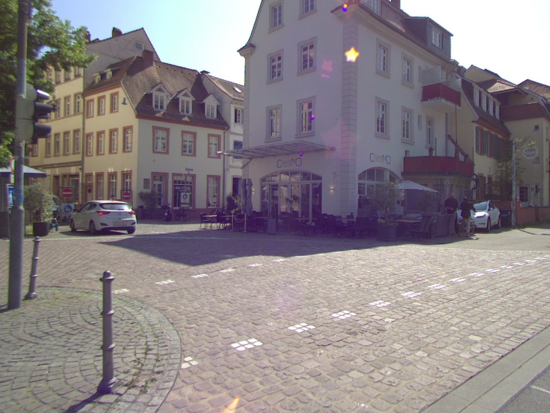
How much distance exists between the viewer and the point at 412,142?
74.8 feet

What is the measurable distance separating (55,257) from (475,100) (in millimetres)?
27465

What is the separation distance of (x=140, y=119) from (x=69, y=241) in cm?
1839

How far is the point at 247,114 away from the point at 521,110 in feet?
75.6

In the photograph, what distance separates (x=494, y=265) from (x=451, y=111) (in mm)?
21008

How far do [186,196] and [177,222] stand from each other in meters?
2.78

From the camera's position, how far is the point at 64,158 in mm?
36049

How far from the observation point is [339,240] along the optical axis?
1395 centimetres

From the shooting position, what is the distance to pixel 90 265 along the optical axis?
849 cm

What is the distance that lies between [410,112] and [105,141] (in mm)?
23799

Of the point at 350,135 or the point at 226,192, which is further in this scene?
the point at 226,192

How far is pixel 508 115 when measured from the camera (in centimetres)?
3140

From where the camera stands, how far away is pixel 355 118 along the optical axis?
1882cm

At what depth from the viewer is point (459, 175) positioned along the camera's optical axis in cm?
2134

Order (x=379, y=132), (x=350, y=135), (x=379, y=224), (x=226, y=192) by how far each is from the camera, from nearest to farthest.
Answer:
(x=379, y=224) < (x=350, y=135) < (x=379, y=132) < (x=226, y=192)

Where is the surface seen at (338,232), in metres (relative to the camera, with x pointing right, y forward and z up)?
(3.01, 18.08, -1.17)

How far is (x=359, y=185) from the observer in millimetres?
21121

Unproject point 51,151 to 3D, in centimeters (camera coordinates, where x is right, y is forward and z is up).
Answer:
(-2168, 3769, 519)

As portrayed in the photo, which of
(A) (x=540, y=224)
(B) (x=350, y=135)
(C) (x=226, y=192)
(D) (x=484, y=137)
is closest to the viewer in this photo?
(B) (x=350, y=135)

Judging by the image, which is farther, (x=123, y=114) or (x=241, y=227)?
(x=123, y=114)

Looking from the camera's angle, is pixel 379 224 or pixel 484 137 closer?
pixel 379 224

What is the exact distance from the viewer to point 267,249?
1088 cm

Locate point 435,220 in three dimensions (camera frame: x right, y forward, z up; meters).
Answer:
(7.10, 16.75, -0.60)
